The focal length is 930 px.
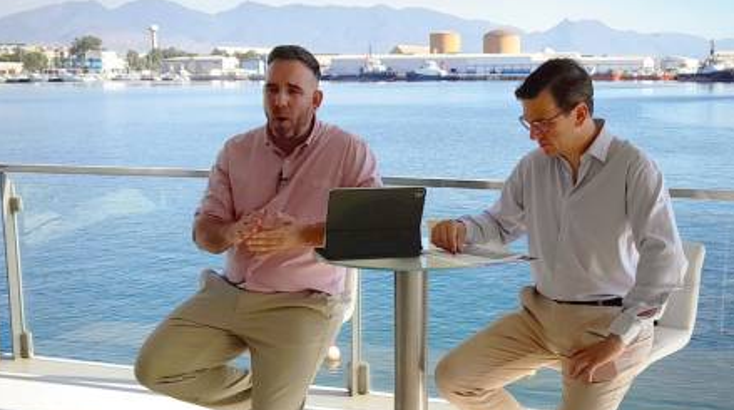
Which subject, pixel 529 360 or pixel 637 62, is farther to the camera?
pixel 637 62

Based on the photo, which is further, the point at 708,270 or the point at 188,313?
the point at 708,270

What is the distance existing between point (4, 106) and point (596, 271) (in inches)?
1763

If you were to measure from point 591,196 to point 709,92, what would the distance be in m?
44.7

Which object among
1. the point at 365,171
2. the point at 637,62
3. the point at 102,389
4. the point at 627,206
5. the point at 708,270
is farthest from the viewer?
the point at 637,62

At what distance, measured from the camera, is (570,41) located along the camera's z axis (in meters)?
44.6

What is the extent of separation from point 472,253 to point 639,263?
409 millimetres

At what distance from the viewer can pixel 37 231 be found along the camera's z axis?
4634mm

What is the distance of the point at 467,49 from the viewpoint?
125ft

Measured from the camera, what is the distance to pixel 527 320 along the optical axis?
7.96 feet

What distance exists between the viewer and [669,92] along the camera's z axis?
46.1 metres

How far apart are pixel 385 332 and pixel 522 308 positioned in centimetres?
150

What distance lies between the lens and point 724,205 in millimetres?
3340

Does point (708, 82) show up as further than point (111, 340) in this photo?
Yes

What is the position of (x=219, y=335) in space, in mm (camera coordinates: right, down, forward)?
(-411, 367, 2635)

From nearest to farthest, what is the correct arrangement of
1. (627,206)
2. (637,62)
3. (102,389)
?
1. (627,206)
2. (102,389)
3. (637,62)

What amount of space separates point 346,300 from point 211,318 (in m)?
0.39

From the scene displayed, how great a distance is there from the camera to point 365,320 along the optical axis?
396cm

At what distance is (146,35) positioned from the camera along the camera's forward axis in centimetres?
4010

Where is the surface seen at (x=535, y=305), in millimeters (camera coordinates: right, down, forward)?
(441, 262, 2396)

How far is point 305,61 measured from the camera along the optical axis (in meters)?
2.65

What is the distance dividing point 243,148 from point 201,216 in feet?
0.76

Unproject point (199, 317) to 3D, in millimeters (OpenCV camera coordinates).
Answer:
(-470, 318, 2658)
